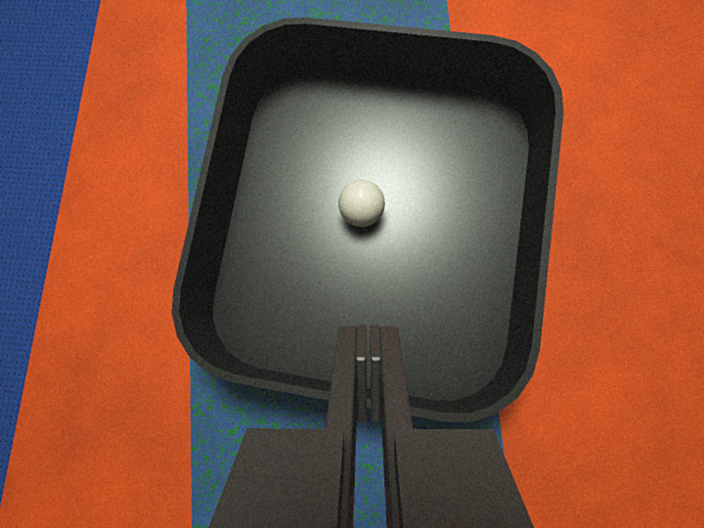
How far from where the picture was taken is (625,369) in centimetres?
36.3

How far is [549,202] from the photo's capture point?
32.2cm

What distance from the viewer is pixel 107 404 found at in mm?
391

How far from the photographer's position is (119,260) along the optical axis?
1.354ft

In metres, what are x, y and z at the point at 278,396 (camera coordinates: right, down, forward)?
(-0.063, 0.113, 0.380)

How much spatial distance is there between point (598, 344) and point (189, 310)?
0.332 meters

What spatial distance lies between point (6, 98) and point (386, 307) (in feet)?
5.302

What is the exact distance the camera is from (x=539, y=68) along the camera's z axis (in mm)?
342

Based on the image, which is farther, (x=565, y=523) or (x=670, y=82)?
(x=670, y=82)

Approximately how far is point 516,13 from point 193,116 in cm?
32.5

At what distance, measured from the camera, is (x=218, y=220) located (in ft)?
1.249

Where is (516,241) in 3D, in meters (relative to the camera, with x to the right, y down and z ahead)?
(0.142, -0.020, 0.384)

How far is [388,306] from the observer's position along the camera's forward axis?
15.07 inches

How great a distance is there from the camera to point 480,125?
1.324 ft

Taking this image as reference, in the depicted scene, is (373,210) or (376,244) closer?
(373,210)

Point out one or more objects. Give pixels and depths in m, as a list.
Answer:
- bin (434, 236): 0.390 m
- ball (361, 202): 0.359 m

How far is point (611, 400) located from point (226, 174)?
369mm
